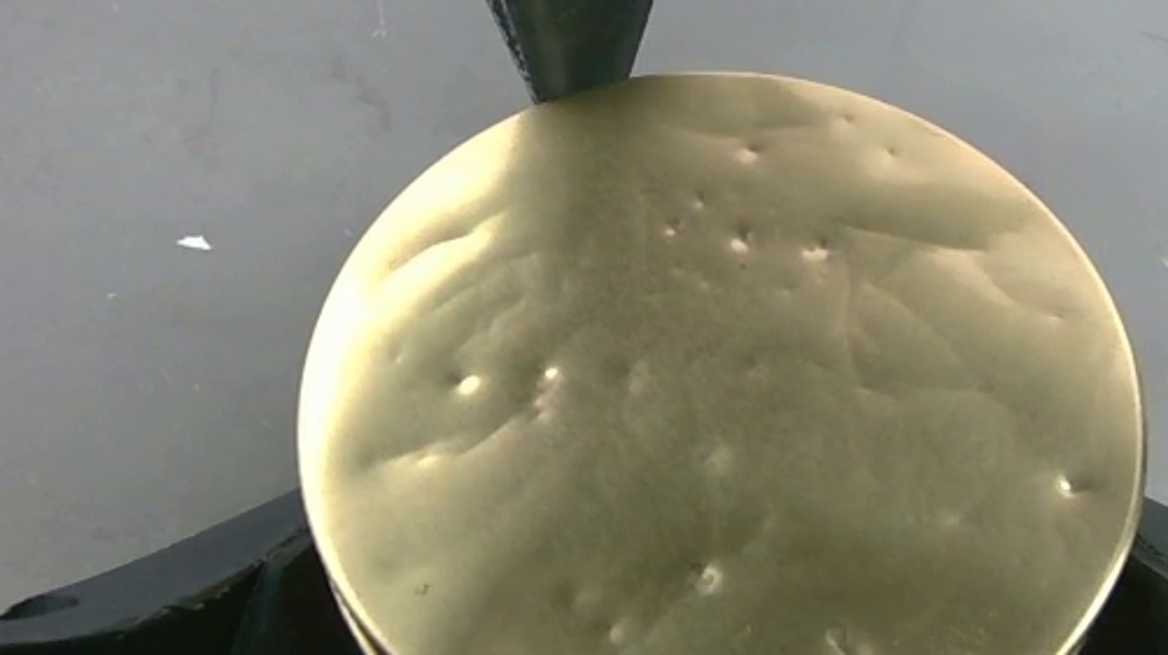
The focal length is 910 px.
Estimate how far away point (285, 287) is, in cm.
17.1
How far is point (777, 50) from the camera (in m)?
0.211
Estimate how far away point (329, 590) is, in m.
0.097
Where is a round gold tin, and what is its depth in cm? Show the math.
Location: (719, 434)
Edge pixels: (299, 459), (1143, 459)
Size in the image = 1143 − 299 = 844 px
Actual size ≈ 7.7 cm
Distance = focal length × actual size ÷ size in the image = 910 × 7.7 ÷ 844 = 8.3 cm
